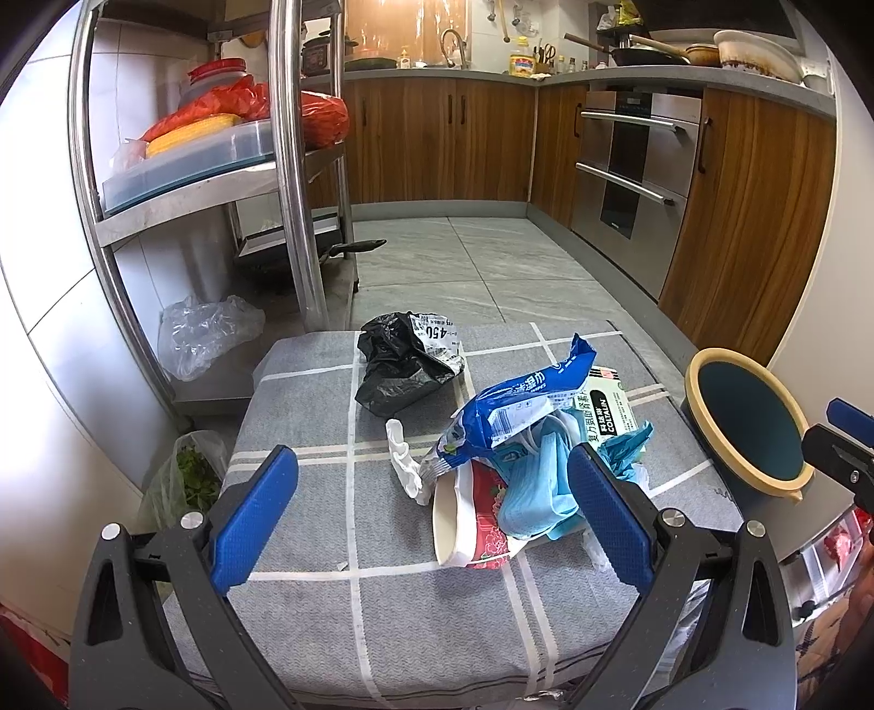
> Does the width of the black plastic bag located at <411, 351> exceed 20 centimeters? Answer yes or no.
No
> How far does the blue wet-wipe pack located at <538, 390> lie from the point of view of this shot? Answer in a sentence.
Relative to the camera, the blue wet-wipe pack located at <538, 390> sits at a depth of 22.2 centimeters.
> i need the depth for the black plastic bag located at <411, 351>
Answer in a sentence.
The depth of the black plastic bag located at <411, 351> is 34.7 centimeters.
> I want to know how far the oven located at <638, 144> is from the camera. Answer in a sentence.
The oven located at <638, 144> is at a depth of 70.8 centimeters.
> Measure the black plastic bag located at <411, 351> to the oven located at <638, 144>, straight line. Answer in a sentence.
In the real scene, the black plastic bag located at <411, 351> and the oven located at <638, 144> are separated by 96.5 centimeters, point to point.
